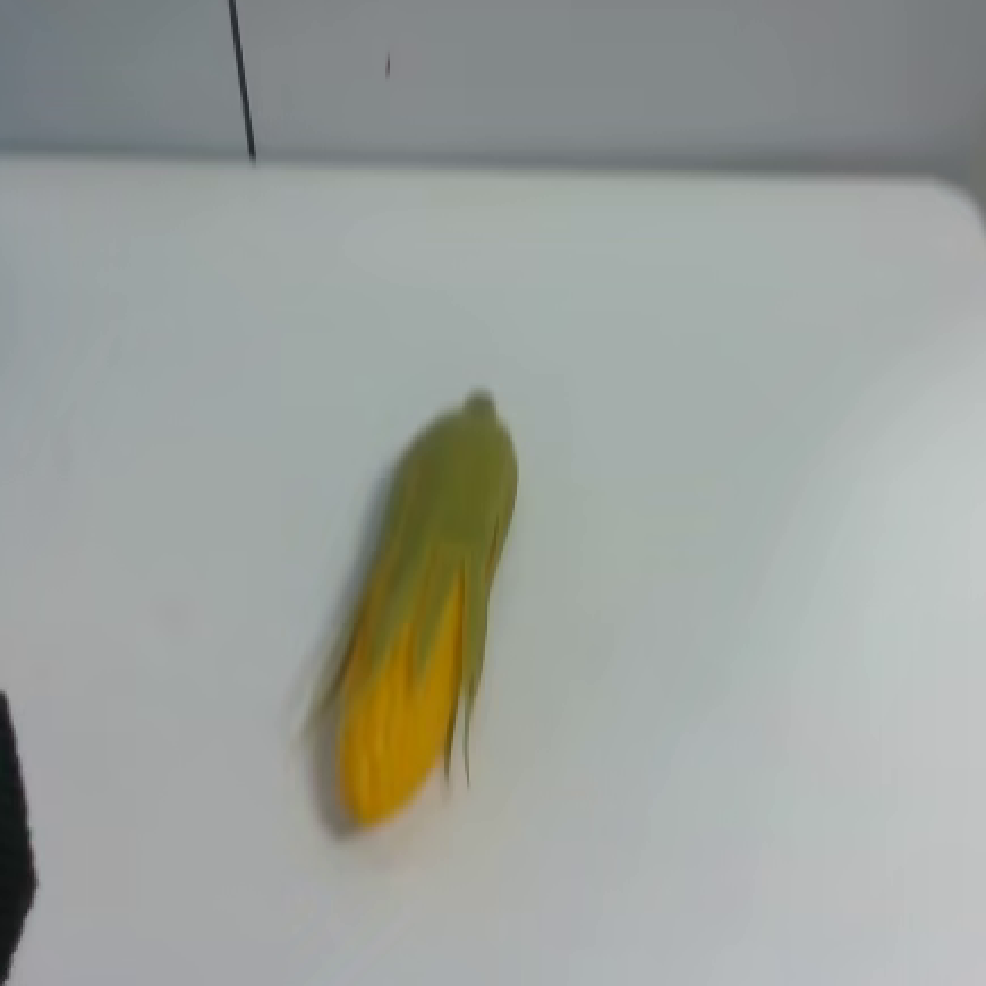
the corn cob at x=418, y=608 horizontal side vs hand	left
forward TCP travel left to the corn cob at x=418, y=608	327 millimeters
